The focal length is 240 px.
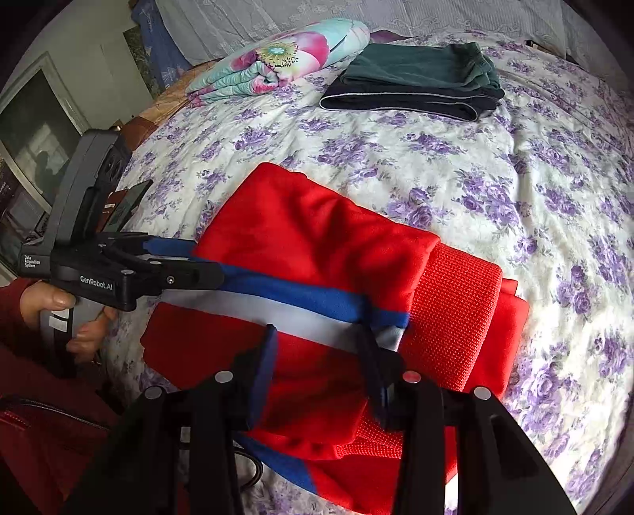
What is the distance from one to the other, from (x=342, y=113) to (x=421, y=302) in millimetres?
302

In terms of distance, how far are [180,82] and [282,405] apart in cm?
103.9

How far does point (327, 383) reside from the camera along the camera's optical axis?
106 mm

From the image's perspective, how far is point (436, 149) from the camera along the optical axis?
0.667 ft

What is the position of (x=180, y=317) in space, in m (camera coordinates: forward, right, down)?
(0.144, -0.094, 0.033)

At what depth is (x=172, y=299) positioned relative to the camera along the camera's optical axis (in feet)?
0.504

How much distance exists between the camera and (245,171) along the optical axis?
267 millimetres

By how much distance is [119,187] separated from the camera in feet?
1.255

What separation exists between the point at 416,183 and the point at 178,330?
214mm

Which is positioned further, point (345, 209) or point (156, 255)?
point (156, 255)

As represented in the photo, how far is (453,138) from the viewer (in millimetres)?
209

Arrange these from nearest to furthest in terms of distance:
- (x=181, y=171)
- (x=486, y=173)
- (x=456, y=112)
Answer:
(x=486, y=173)
(x=456, y=112)
(x=181, y=171)

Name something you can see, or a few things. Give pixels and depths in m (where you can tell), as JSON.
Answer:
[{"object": "flowered folded quilt", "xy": [277, 59]}, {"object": "red pants", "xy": [317, 229], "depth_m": 0.143}, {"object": "phone", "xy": [126, 202], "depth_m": 0.323}]

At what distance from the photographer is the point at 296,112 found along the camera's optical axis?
32.3 cm

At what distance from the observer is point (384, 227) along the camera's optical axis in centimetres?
12.7

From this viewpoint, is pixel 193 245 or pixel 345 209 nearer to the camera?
pixel 345 209

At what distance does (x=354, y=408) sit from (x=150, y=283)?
0.393 ft

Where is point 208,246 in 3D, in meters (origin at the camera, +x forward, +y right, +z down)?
(0.158, -0.077, -0.016)
